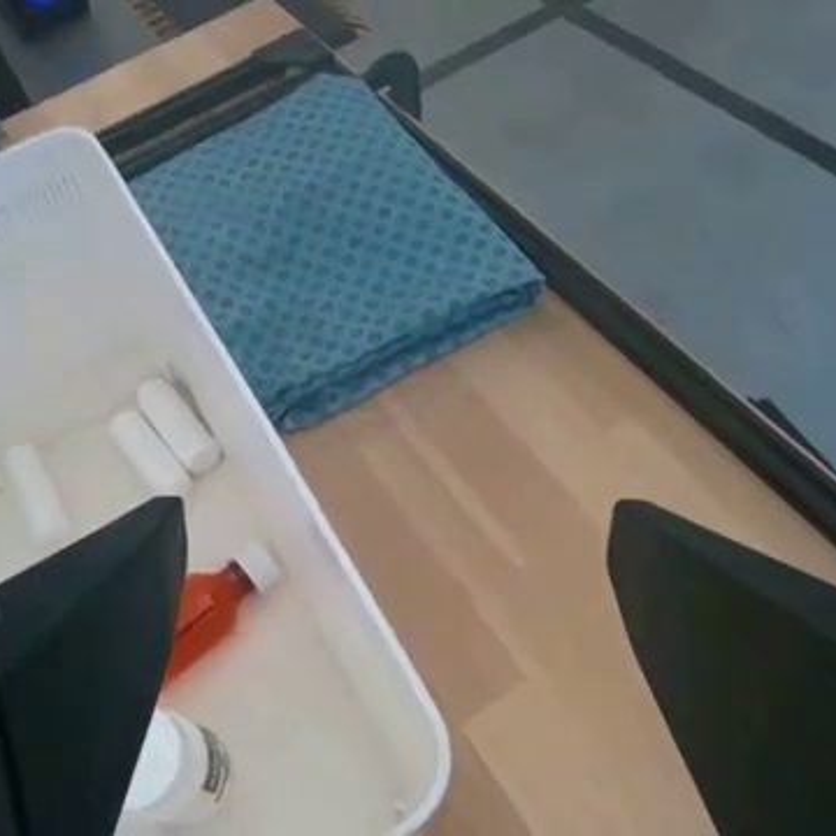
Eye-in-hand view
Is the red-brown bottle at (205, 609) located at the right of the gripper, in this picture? Nope
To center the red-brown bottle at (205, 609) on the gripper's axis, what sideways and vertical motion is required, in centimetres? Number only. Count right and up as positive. (-7.8, -20.9)
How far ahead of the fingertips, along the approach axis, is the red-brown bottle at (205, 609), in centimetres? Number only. 27.9
